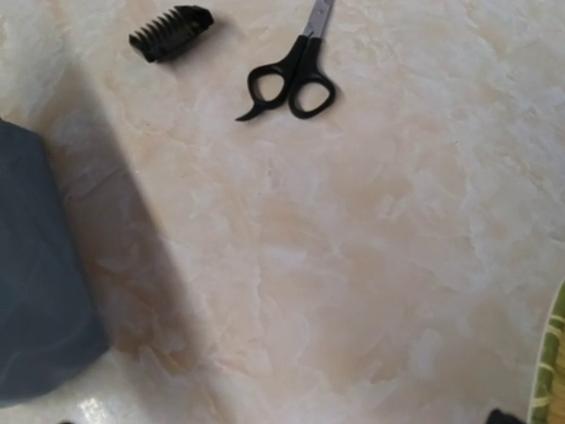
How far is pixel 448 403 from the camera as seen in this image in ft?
0.677

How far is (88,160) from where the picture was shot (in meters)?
0.265

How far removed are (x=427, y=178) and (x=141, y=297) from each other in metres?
0.171

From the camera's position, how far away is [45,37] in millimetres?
304

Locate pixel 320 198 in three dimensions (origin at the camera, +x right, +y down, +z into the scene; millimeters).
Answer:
(23, -8, 247)

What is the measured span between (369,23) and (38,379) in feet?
0.933

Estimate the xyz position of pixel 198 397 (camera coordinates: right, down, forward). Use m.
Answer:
(-0.040, 0.093, 0.215)

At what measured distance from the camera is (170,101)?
27.5 cm

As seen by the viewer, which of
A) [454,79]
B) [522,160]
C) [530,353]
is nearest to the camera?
[530,353]

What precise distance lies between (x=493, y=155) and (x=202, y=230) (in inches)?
6.84

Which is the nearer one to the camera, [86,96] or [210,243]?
[210,243]

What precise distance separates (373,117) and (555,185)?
0.116 metres

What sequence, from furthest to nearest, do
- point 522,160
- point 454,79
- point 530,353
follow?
1. point 454,79
2. point 522,160
3. point 530,353

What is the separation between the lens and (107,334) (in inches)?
9.00

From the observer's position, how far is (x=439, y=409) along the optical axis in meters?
0.206

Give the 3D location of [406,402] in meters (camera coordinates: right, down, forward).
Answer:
(0.063, 0.094, 0.208)

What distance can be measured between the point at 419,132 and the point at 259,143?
0.309 ft

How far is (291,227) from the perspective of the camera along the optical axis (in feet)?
0.795

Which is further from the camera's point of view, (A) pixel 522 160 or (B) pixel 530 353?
(A) pixel 522 160

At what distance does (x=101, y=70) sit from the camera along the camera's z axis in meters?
0.288

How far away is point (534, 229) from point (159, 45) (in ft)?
0.823

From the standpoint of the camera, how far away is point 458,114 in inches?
10.21

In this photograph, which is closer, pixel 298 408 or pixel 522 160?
pixel 298 408
